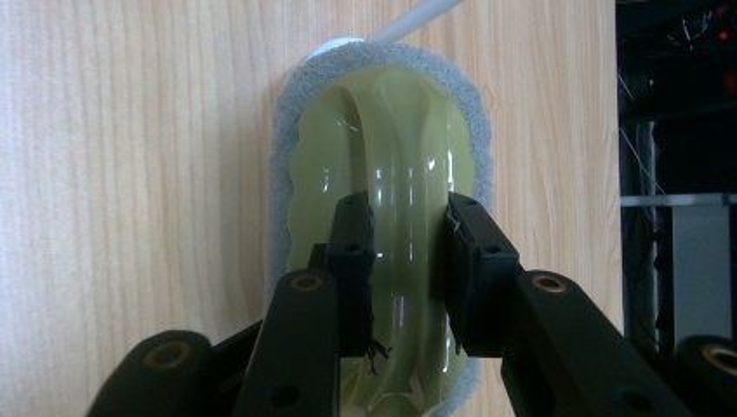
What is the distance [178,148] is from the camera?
0.516ft

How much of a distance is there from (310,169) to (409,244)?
36 mm

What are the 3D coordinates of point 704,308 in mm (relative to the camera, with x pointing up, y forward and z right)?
(-386, 1442, 1294)

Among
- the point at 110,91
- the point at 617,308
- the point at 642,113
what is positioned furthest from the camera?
the point at 642,113

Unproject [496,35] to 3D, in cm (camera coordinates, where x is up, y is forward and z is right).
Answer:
(12.4, 27.1, 9.2)

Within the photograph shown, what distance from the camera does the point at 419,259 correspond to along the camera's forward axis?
0.092m

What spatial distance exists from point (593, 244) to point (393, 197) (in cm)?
32.4

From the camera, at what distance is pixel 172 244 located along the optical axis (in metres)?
0.156

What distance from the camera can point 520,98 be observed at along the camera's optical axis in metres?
0.285

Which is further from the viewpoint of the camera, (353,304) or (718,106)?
(718,106)

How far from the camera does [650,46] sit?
5.134 feet

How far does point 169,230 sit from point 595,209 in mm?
349

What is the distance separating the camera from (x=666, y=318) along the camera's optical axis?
1734 mm

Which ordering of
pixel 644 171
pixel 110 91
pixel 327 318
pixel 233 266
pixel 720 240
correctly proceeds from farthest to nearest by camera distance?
pixel 644 171, pixel 720 240, pixel 233 266, pixel 110 91, pixel 327 318

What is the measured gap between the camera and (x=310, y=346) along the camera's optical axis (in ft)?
0.182

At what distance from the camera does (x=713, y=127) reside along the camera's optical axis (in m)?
1.583

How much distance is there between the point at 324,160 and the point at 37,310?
0.119 m

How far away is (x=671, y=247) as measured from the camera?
4.936ft

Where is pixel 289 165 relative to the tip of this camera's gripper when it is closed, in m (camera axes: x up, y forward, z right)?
(0.020, 0.007, -0.033)

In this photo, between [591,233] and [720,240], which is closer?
[591,233]

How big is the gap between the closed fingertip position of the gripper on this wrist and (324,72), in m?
0.058

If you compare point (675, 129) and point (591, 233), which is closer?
point (591, 233)

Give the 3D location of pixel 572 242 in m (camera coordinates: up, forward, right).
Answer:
(-0.030, 0.326, 0.177)

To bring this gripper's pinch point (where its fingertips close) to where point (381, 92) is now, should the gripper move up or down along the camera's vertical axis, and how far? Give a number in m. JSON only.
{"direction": "up", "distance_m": 0.036}

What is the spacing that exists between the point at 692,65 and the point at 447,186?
6.437 feet

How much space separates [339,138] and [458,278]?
1.90 inches

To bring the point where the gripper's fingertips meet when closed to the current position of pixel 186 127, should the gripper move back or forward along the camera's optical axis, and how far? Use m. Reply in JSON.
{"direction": "forward", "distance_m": 0.047}
